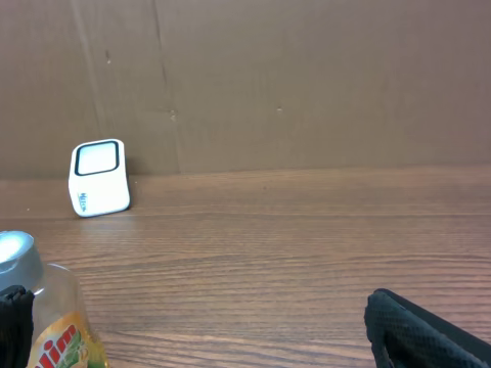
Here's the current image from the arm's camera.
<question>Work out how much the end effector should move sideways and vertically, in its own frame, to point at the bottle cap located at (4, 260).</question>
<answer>Left 4.4 inches; down 1.7 inches</answer>
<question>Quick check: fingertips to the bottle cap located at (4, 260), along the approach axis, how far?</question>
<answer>2.9 inches</answer>
